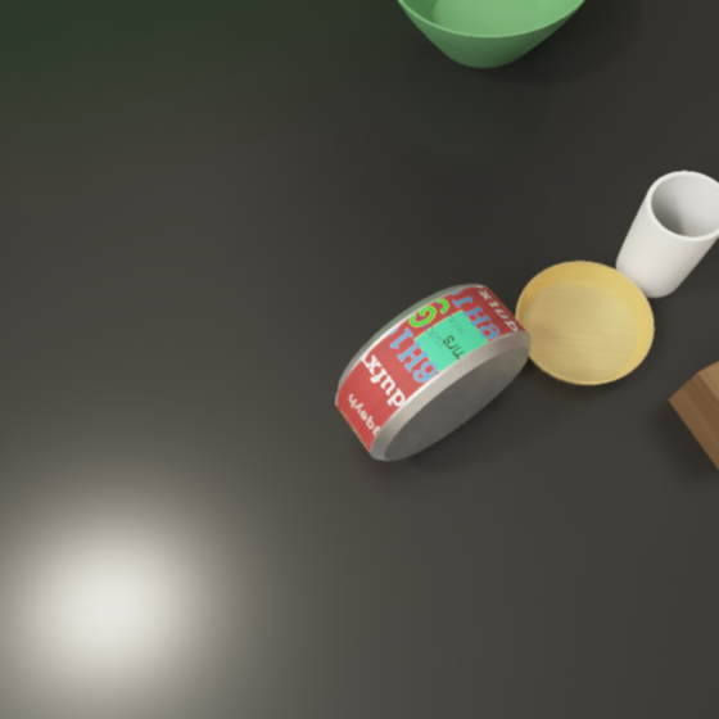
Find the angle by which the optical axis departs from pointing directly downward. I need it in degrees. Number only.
22

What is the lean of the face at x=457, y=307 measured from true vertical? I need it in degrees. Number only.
68

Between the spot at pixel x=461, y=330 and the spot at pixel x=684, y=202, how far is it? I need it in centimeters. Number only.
15

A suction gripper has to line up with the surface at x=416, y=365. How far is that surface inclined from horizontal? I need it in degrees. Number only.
15

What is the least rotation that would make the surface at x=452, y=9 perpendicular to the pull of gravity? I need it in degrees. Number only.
0

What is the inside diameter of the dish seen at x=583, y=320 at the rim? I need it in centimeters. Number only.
6

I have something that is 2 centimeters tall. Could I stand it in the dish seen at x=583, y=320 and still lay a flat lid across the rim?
no

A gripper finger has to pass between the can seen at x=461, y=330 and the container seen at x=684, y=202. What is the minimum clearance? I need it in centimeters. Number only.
7

